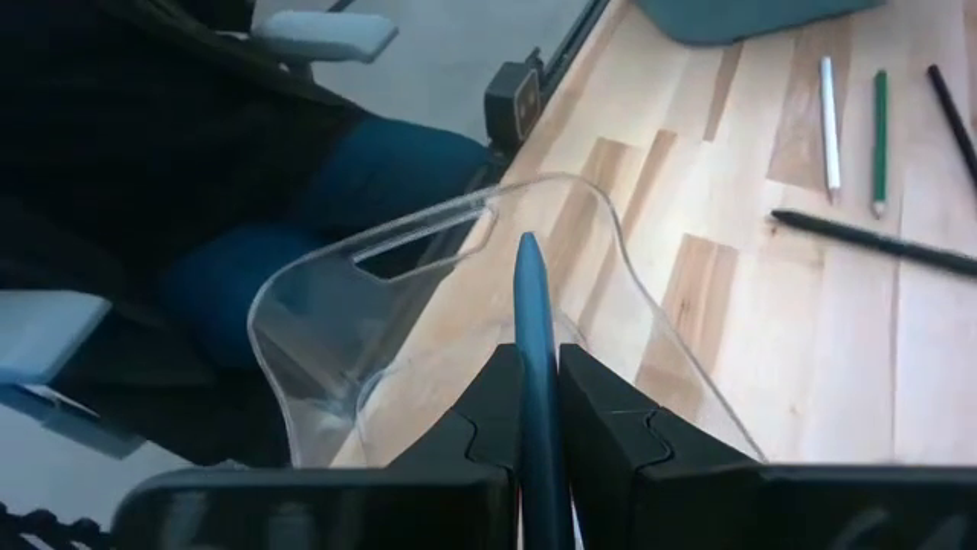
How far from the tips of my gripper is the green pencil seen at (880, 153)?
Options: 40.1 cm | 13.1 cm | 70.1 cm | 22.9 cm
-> 40.1 cm
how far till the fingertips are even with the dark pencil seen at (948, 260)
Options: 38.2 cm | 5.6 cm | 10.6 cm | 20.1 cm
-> 20.1 cm
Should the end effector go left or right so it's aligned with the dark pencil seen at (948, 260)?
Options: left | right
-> right
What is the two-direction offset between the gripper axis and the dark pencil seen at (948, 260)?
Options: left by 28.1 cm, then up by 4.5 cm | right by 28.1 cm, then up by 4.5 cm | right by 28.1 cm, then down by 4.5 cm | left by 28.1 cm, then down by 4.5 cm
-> right by 28.1 cm, then down by 4.5 cm
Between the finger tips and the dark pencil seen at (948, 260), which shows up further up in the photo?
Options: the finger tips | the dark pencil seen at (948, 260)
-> the dark pencil seen at (948, 260)
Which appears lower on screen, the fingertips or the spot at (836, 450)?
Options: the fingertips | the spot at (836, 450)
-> the spot at (836, 450)
